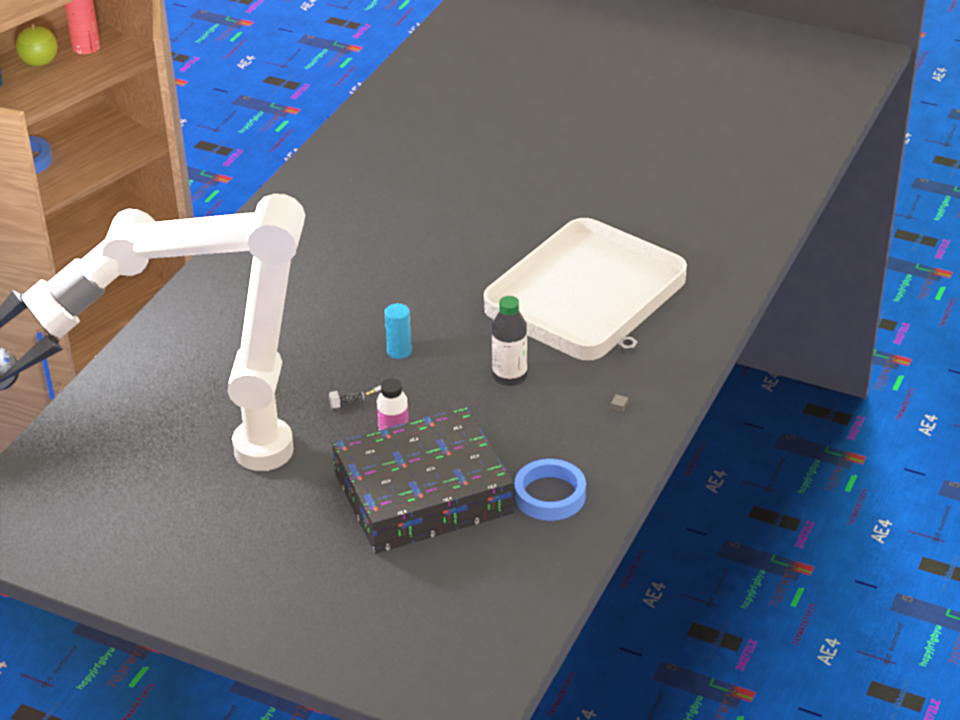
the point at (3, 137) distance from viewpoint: 10.5ft
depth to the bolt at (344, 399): 9.2ft
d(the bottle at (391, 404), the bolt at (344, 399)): 0.4ft
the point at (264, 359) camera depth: 8.5ft
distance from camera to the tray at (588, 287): 9.9ft
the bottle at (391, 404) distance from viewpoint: 8.9ft
